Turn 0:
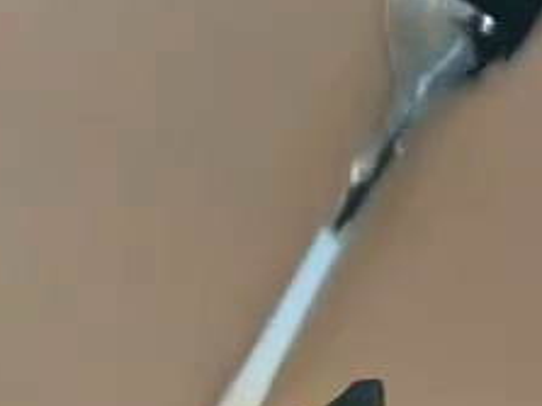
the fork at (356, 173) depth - 0.152 metres
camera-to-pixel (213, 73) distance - 0.157 metres
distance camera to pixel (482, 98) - 0.141 metres
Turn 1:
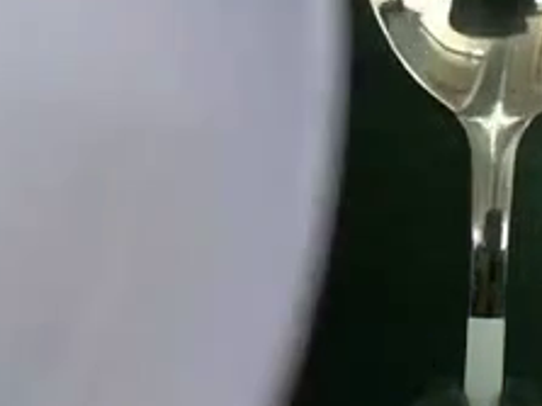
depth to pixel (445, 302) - 0.122 metres
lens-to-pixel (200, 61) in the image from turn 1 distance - 0.130 metres
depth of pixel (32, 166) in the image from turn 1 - 0.135 metres
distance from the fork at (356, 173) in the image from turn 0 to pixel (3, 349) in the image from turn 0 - 0.091 metres
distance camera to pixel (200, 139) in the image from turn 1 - 0.129 metres
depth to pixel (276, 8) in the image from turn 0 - 0.150 metres
